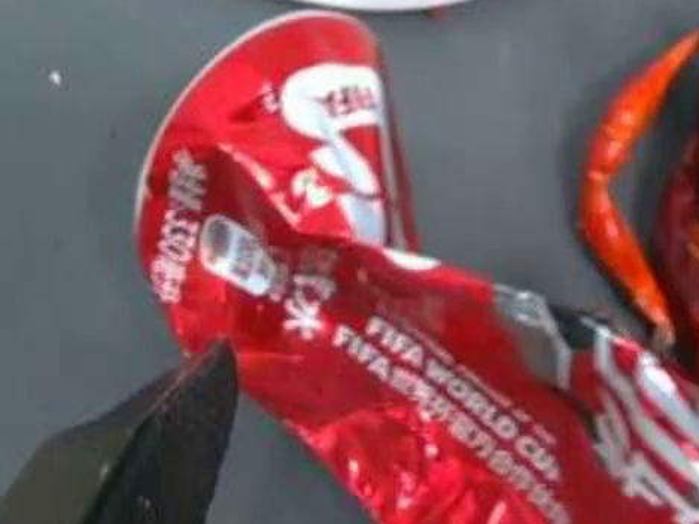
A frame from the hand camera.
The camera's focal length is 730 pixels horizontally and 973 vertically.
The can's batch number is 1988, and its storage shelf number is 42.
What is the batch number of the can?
The can's batch number is 1988.
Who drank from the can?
The photo can't tell me that
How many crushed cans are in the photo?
One
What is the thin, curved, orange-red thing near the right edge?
It looks like a chili pepper
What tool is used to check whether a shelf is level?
A spirit level
Please report the distance between the lens and the spot at pixel (601, 289). In meters, please.
~0.180 m
